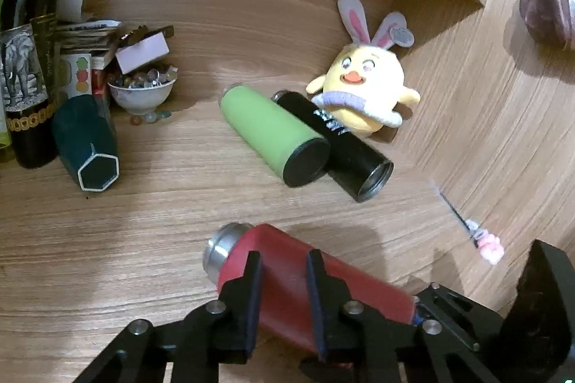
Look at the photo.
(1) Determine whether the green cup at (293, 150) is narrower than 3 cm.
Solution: nope
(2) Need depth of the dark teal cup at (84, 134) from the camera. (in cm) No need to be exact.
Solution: 17 cm
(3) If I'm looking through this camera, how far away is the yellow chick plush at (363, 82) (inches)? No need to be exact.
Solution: 16 in
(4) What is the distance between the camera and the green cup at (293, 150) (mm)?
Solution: 257 mm
